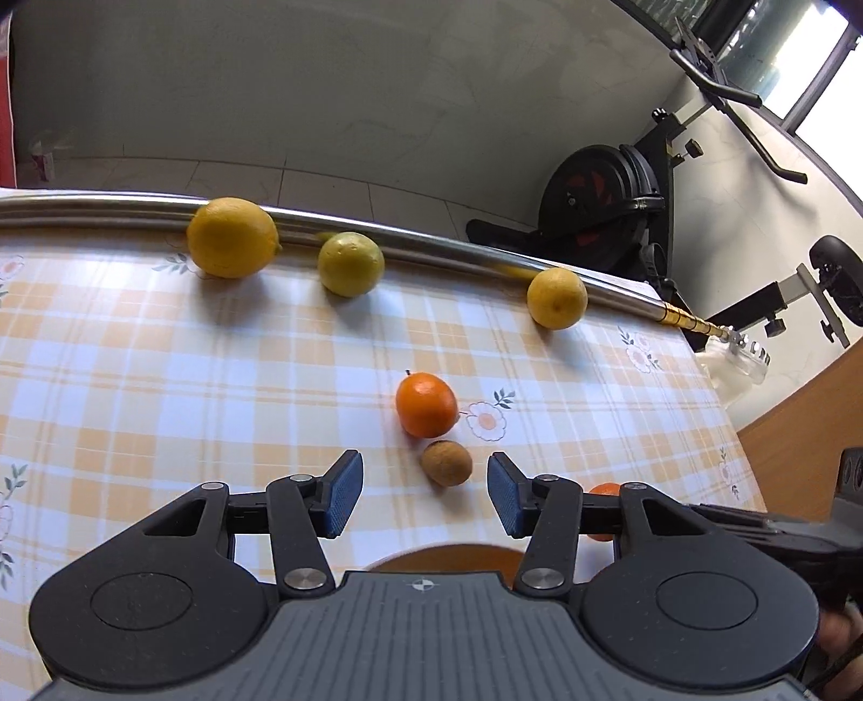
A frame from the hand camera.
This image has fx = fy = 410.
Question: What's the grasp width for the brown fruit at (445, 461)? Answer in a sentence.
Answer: I'd estimate 29 mm.

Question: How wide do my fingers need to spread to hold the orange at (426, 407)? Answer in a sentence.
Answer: I'd estimate 34 mm.

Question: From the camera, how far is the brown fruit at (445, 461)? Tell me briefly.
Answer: About 218 mm from the camera.

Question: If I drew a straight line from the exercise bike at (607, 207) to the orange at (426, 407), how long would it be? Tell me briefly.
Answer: approx 1087 mm

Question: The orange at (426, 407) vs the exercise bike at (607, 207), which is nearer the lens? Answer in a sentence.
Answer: That's the orange.

